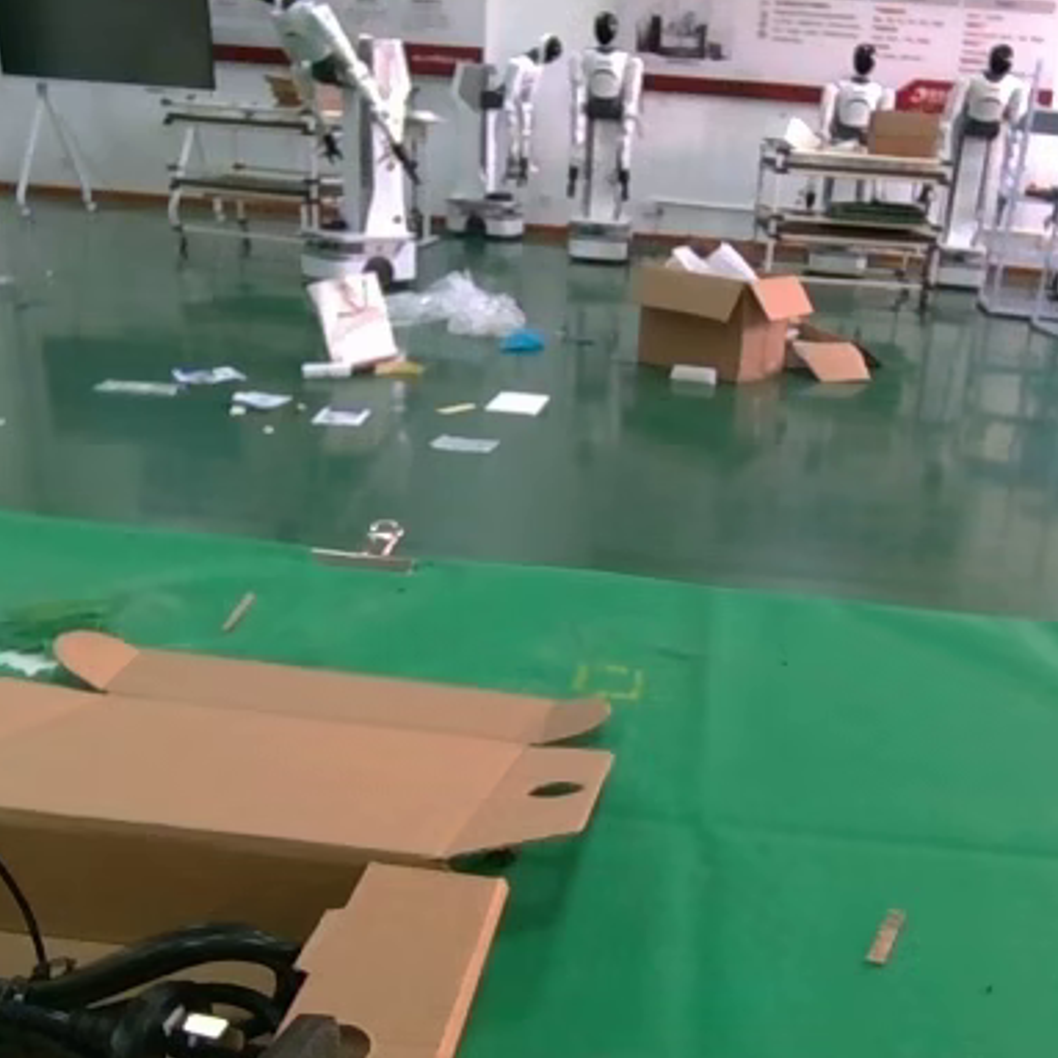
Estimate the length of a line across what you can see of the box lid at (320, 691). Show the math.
Real span ≈ 29.3 cm
Edge pixels: (57, 657), (593, 727)
Span in pixels = √((593 − 57)² + (727 − 657)²) = 541 px
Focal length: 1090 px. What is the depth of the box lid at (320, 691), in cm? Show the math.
Distance from the camera = focal length × real span ÷ span in pixels = 1090 × 29.3 ÷ 541 = 59.0 cm
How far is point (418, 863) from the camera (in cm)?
39.4
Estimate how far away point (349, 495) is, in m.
2.954
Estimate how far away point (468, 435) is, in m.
3.437
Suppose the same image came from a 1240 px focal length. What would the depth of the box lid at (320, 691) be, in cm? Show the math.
Distance from the camera = focal length × real span ÷ span in pixels = 1240 × 29.3 ÷ 541 = 67.2 cm
